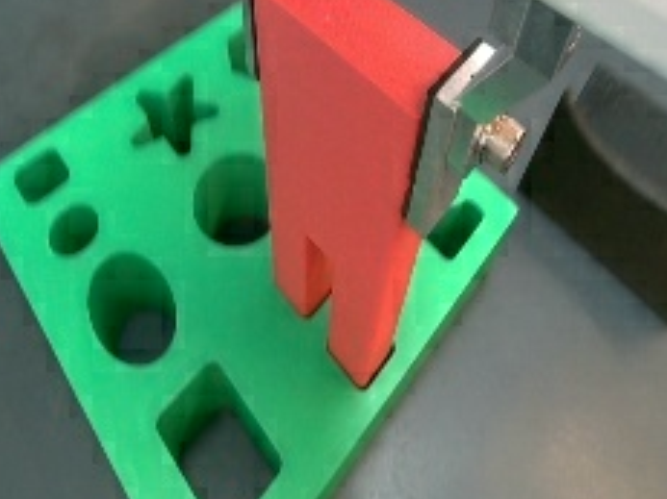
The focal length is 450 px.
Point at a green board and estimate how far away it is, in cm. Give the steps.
Position in the image: (148, 200)
Endpoints: (9, 159), (383, 414)
Size in the image = √((383 - 9)² + (414 - 159)²) = 453 px
Physical size ≈ 24.1 cm
Depth = focal length × physical size / size in the image = 450 × 24.1 / 453 = 23.9 cm
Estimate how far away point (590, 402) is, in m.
0.264
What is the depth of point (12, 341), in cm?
26.9
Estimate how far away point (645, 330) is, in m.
0.287
